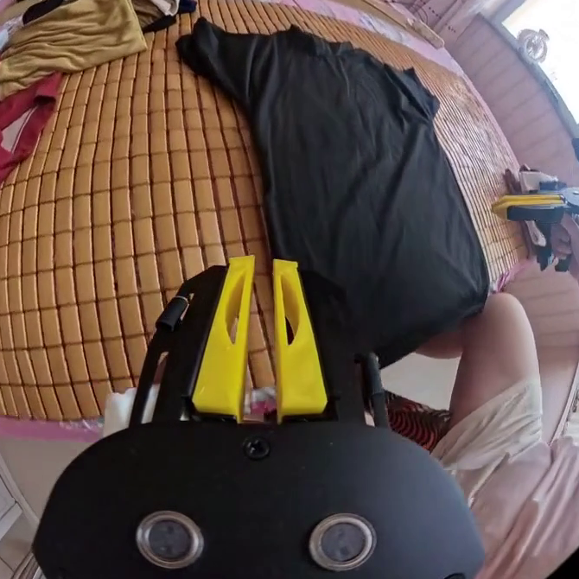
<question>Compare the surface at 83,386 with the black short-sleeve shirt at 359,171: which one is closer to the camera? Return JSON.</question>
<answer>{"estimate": "surface at 83,386"}</answer>
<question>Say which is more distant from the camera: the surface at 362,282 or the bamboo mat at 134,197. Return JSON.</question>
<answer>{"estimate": "surface at 362,282"}</answer>
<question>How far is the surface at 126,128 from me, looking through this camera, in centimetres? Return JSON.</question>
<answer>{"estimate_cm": 22.5}</answer>
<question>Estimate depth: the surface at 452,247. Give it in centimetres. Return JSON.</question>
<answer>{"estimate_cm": 40.8}</answer>
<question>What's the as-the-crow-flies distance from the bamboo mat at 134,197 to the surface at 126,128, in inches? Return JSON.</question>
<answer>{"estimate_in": 4.4}</answer>
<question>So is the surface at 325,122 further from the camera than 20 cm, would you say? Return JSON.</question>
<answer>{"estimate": true}</answer>
